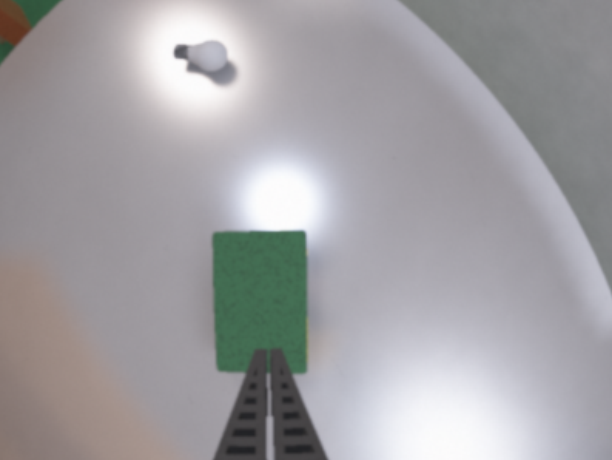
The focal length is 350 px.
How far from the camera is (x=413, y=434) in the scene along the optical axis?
26.2cm

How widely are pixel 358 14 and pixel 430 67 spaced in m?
0.086

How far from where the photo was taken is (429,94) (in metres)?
0.285

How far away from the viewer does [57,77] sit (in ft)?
0.960

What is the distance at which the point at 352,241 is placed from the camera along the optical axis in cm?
27.5

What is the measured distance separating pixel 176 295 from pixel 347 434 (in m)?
0.192

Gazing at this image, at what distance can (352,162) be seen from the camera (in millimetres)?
280

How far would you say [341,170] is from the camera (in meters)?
0.280

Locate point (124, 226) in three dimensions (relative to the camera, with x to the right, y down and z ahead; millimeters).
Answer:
(-161, -6, 278)

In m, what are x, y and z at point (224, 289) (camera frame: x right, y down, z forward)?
(-0.061, 0.044, 0.249)

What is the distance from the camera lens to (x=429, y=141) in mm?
281

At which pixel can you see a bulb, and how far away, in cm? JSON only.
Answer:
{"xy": [202, 54], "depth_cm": 26.1}

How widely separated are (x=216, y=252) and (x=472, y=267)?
0.212 meters

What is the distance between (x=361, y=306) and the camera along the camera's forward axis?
0.890 feet

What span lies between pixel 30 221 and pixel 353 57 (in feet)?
1.186

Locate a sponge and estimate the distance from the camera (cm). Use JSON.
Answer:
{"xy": [261, 297], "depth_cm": 24.9}
